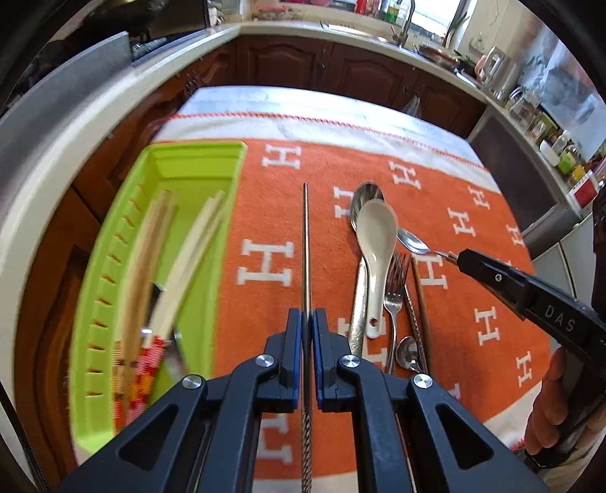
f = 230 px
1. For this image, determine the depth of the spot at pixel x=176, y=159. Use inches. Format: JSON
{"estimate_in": 8.5}
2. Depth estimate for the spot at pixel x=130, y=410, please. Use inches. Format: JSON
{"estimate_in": 4.5}
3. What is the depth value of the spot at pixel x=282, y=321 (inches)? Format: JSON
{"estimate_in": 7.3}
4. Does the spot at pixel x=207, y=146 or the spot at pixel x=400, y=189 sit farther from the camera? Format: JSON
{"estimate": "spot at pixel x=400, y=189"}
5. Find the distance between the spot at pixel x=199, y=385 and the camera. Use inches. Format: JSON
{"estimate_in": 2.5}
